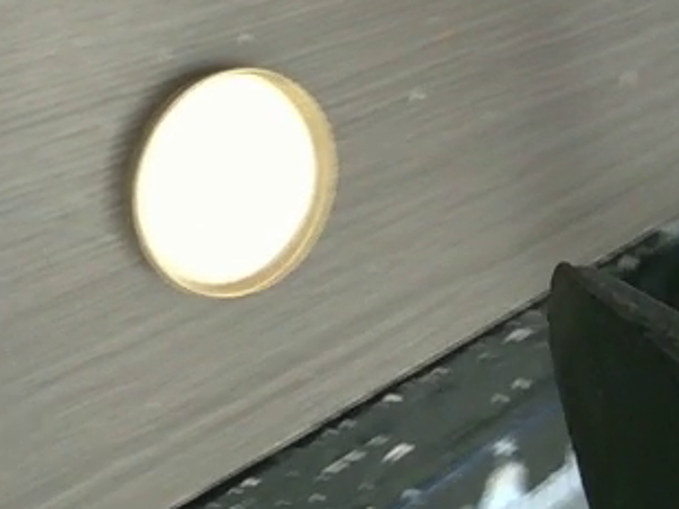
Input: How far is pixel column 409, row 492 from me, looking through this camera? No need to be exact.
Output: 19 inches
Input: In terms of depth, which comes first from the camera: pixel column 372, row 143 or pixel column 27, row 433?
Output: pixel column 27, row 433
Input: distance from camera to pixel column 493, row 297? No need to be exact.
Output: 19 inches
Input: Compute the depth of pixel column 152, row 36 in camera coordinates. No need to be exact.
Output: 13 inches
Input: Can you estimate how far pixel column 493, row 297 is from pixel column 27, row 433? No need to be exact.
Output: 10 inches
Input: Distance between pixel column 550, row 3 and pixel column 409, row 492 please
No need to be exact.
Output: 10 inches
